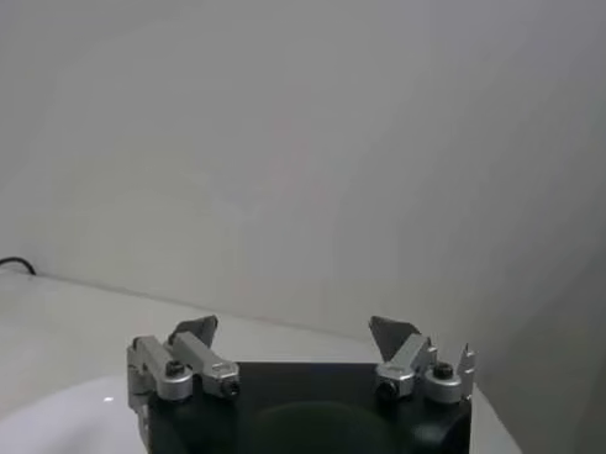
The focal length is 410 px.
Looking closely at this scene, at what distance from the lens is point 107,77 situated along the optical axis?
0.570 meters

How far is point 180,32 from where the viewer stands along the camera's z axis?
0.554 m

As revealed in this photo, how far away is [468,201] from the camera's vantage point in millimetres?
578

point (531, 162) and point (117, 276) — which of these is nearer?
point (531, 162)

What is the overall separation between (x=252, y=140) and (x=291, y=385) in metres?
0.464

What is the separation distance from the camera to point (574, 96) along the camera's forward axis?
0.548 meters

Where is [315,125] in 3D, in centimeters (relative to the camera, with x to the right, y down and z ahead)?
(1.6, -14.0, 56.6)

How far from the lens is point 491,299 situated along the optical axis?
606mm

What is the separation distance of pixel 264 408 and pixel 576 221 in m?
0.592

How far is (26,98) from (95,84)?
11.3 cm

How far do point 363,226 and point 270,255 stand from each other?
141 mm

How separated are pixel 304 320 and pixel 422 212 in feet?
0.764

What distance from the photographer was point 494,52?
54.1 cm

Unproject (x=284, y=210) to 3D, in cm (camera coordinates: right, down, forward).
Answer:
(-2.8, -2.4, 59.1)

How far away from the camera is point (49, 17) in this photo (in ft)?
1.840

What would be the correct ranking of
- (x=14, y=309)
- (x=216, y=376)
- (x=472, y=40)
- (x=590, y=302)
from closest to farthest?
(x=216, y=376) < (x=14, y=309) < (x=472, y=40) < (x=590, y=302)

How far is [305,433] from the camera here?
12.5 cm

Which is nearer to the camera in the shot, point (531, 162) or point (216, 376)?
point (216, 376)

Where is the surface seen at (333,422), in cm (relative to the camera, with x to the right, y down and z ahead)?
(1.0, 6.3, 13.2)

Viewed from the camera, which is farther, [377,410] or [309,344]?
[309,344]

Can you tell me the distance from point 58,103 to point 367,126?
0.450 meters

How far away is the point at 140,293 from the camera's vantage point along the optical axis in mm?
623

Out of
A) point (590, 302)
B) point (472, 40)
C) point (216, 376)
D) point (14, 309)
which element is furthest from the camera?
point (590, 302)
